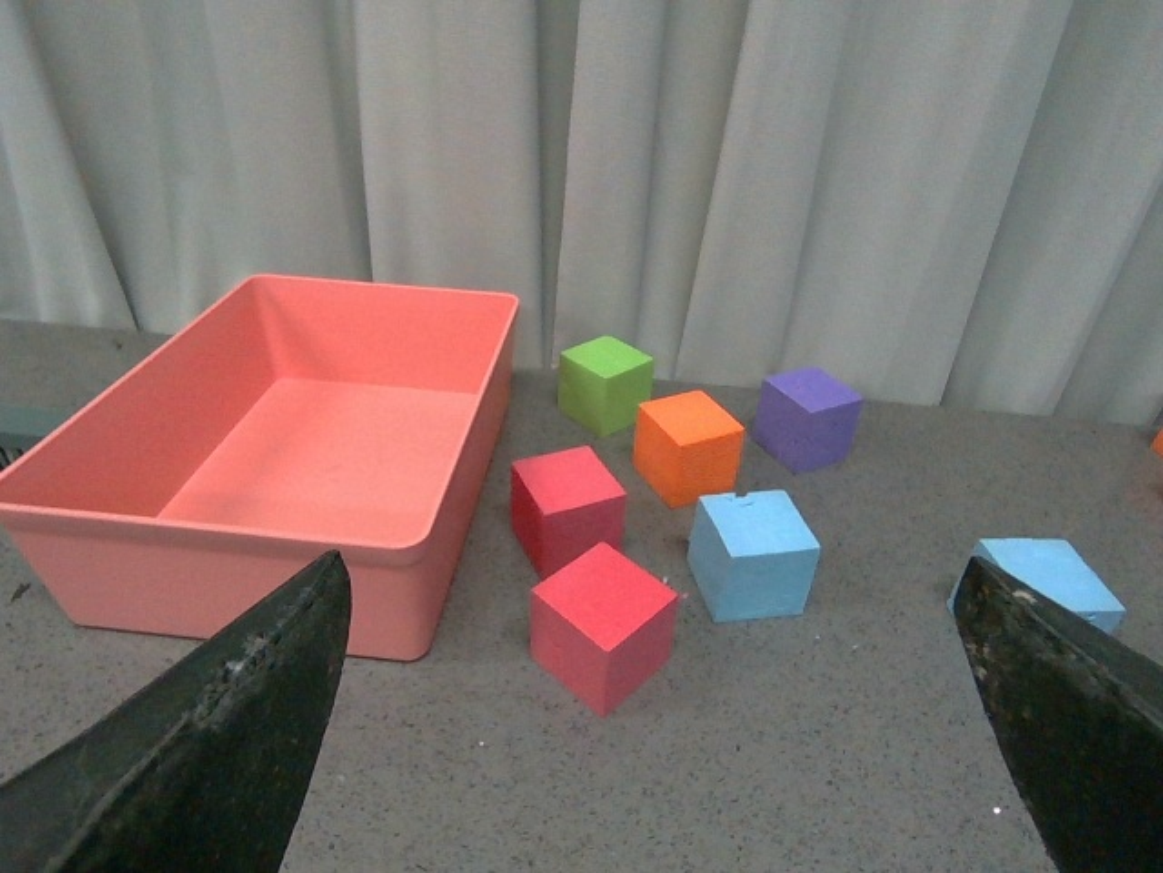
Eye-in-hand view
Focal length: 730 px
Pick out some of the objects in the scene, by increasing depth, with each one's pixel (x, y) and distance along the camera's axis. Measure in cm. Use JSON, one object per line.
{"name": "red cube", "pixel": [602, 624], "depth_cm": 38.5}
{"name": "light blue cube", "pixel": [753, 555], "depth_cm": 43.6}
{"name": "light blue cube", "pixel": [1053, 568], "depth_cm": 43.9}
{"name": "red cube", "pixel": [566, 502], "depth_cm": 46.6}
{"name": "orange cube", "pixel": [687, 446], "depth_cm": 53.4}
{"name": "purple cube", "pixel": [807, 419], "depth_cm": 58.7}
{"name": "gray curtain", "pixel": [954, 202], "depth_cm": 60.5}
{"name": "green cube", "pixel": [604, 381], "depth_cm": 61.7}
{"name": "pink plastic bin", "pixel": [295, 419], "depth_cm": 63.8}

